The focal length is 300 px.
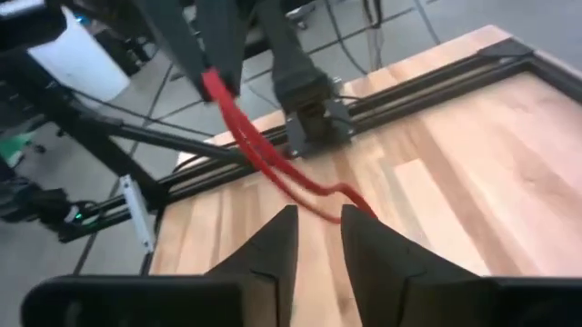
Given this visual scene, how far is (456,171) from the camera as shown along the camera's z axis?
0.42 metres

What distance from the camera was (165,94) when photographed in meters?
3.53

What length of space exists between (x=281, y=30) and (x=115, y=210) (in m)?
0.55

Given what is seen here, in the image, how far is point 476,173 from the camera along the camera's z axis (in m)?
0.41

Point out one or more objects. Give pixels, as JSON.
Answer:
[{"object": "red band", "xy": [264, 155]}]

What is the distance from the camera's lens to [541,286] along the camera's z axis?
0.04 meters

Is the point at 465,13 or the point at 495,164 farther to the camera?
the point at 465,13

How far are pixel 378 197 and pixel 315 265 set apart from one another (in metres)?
0.14

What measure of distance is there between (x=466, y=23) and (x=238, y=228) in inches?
100.27

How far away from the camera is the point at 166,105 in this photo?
329.1 centimetres

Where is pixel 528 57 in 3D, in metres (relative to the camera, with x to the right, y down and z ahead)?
(0.398, -0.182, 0.491)

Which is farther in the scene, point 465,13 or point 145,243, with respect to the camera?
point 465,13

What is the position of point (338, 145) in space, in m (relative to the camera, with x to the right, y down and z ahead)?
(0.086, -0.037, 0.548)

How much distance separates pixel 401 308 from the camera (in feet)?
0.20

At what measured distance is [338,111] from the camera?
551 millimetres

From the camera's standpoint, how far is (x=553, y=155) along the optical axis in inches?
15.02

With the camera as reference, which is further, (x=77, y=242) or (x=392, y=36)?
(x=392, y=36)

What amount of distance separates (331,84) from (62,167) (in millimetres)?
3740
